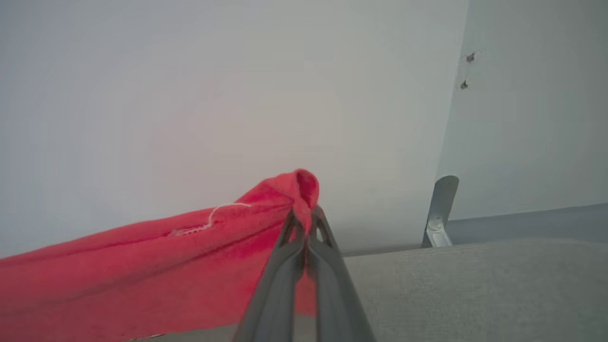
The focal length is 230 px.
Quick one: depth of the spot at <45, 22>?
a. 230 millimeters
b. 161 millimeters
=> a
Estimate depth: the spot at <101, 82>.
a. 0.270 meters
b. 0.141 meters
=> a
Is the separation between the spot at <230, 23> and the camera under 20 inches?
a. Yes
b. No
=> a
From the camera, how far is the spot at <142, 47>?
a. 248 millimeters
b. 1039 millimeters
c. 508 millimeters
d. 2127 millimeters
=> a
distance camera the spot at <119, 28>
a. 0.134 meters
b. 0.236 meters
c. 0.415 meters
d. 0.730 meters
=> b
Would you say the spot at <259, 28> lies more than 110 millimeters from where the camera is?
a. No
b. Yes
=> b
